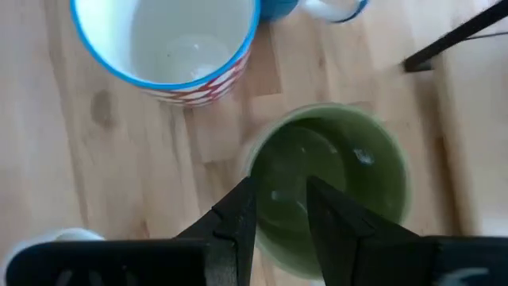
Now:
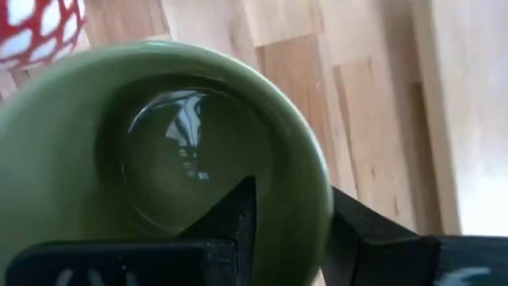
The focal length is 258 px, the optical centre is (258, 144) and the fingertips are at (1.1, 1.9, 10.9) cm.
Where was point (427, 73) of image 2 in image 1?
[450, 131]
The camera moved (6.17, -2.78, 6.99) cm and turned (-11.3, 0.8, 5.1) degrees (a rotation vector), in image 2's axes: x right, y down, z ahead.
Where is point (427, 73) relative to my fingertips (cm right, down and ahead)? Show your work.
Match in image 1: (450, 131)
Lens distortion: small, but the point shifts too little to triangulate reliably
Estimated depth ≈ 12.5 cm
Right of the camera = (x - centre x) · depth / focal length = (427 - 258) · 12.5 / 258 = 8.2 cm
Down from the camera = (y - centre y) · depth / focal length = (73 - 144) · 12.5 / 258 = -3.4 cm
Offset = (right, down, depth) - fingertips = (8.2, -3.4, 12.5) - (1.1, 1.9, 10.9) = (7.1, -5.3, 1.6) cm
Is that point where the fingertips would close? no
